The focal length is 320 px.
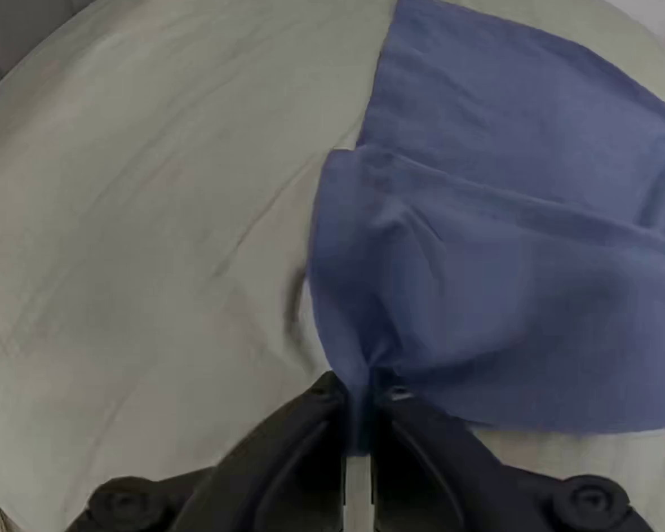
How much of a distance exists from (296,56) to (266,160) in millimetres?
103

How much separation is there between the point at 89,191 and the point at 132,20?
0.869ft

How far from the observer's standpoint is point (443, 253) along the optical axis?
13.5 cm

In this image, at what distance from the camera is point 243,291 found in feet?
0.421

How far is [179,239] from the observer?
13.8cm

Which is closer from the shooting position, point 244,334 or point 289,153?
point 244,334

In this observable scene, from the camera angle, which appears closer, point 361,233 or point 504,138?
point 361,233

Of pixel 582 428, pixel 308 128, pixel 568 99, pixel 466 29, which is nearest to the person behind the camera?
pixel 582 428

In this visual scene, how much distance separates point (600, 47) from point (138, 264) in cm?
55.5

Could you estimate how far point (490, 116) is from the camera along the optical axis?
0.566ft

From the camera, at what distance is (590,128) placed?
6.87 inches

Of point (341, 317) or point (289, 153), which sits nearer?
point (341, 317)

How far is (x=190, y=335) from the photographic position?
12.1 cm

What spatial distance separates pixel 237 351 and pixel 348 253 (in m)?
0.060

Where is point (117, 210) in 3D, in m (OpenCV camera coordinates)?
(-0.114, -0.027, 0.144)

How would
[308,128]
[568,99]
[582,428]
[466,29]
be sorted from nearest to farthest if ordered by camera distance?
[582,428] < [308,128] < [568,99] < [466,29]

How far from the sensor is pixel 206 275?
131mm

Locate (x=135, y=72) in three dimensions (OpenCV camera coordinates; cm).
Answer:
(-16.2, -15.0, 19.5)

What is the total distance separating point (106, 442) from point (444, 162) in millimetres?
209

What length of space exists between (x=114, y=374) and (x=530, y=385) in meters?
0.182

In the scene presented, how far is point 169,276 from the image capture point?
0.428 feet

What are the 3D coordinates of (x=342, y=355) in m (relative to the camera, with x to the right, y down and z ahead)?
(0.004, 0.034, 0.117)

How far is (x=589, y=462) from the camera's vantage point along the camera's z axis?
0.103 meters
